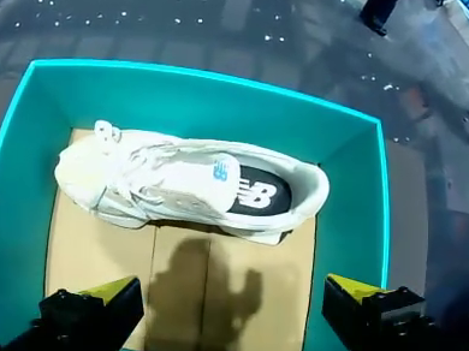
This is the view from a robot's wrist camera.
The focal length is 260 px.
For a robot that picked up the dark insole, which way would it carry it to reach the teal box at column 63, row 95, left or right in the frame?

left

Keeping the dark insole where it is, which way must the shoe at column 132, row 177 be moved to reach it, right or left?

right

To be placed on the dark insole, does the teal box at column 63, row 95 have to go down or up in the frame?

down

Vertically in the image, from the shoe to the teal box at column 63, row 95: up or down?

up

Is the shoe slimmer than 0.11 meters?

yes

